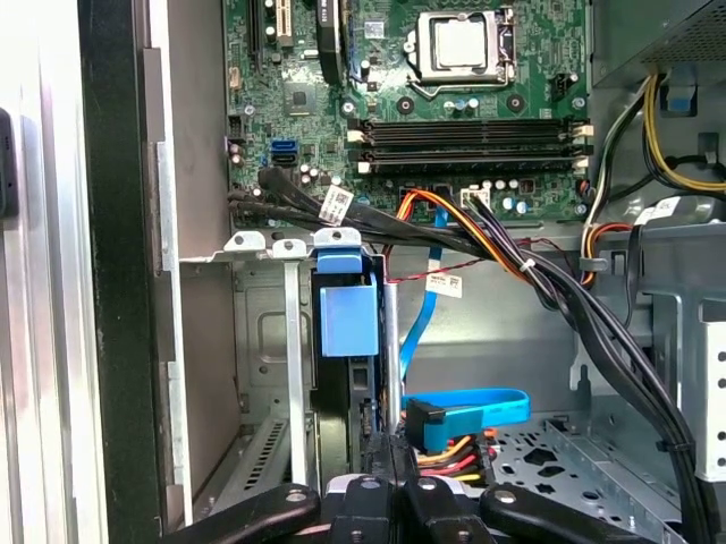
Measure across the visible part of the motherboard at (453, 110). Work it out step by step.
Physical size ~ 24.2 cm
Endpoints: (227, 110), (587, 110)
Size in pixels = 587 - 227 = 360 px
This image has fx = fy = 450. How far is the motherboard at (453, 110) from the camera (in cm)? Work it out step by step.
Distance from the camera = focal length * physical size / size in pixels = 450 * 24.2 / 360 = 30.2 cm
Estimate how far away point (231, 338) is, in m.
0.31
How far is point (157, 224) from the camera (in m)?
0.15
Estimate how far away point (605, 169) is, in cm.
30.4
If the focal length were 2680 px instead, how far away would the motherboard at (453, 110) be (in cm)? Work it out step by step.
Distance from the camera = focal length * physical size / size in pixels = 2680 * 24.2 / 360 = 180.2 cm
